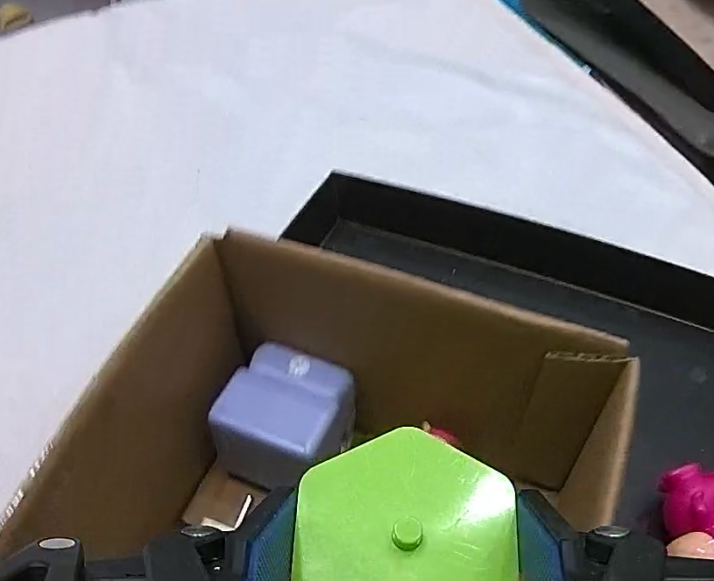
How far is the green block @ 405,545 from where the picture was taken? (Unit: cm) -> 11.8
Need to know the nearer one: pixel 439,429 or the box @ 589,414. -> box @ 589,414
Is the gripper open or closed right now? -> It is partly open, with its fingers held apart on either side of the green piece.
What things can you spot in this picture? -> A cardboard box, a tray, a green five-sided piece, a purple block, a pink toy and a white cloth
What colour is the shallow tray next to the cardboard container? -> Black
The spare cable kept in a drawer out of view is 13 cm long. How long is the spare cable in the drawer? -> 13 cm
